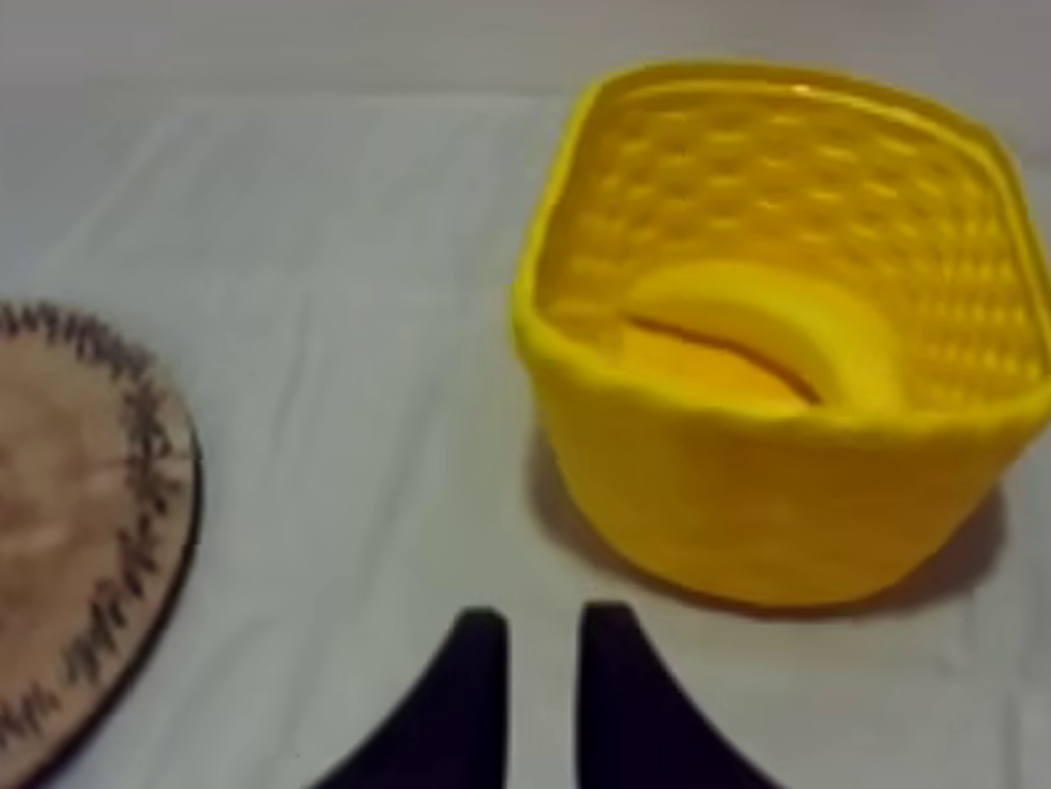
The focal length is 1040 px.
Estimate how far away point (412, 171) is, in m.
0.550
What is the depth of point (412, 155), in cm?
56.2
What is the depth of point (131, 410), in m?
0.404
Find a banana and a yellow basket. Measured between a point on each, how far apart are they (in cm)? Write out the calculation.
Banana: pixel (768, 312), depth ≈ 46.3 cm
Yellow basket: pixel (786, 168), depth ≈ 44.9 cm
Offset in the image plane ≈ 6.5 cm
Depth offset = 46.3 - 44.9 = 1.4 cm
Distance = sqrt(offset in the image plane^2 + depth offset^2) = sqrt(6.5^2 + 1.4^2) = 6.6 cm
